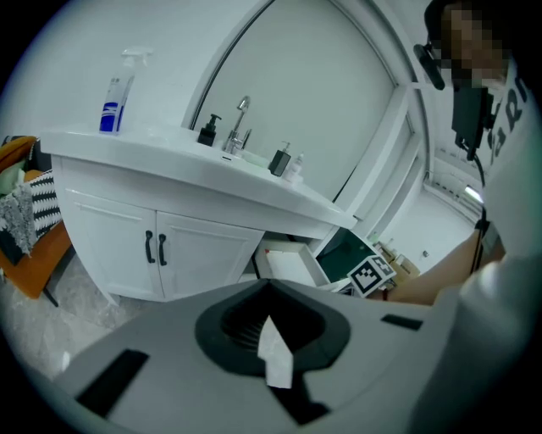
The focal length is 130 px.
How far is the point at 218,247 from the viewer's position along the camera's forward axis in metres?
0.354

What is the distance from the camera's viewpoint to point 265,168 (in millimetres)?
684

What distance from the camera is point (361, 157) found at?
122.5 cm

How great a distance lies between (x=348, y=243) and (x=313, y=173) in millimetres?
710

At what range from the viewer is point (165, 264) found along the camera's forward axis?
1.019 ft

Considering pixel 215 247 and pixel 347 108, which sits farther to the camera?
pixel 347 108

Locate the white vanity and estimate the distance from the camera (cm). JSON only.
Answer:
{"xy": [170, 175], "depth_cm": 18.2}

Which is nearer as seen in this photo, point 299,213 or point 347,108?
point 299,213

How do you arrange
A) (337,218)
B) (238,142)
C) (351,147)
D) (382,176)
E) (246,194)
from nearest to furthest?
(246,194)
(337,218)
(238,142)
(351,147)
(382,176)

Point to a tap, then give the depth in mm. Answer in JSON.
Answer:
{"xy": [239, 118], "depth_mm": 494}

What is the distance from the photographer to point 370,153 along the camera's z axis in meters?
1.147

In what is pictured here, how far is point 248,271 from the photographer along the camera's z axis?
0.489m

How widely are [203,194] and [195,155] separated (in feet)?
0.304

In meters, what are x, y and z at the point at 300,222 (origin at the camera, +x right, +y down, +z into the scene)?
(0.098, 0.015, 0.413)

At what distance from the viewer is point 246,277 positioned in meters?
0.495

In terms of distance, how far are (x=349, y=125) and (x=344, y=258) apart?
124.7 centimetres

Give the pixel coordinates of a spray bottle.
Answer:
[113, 100]

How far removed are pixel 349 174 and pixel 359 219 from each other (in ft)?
3.599

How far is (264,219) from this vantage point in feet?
1.171

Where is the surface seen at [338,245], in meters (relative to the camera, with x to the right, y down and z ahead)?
(0.590, 0.239, 1.023)
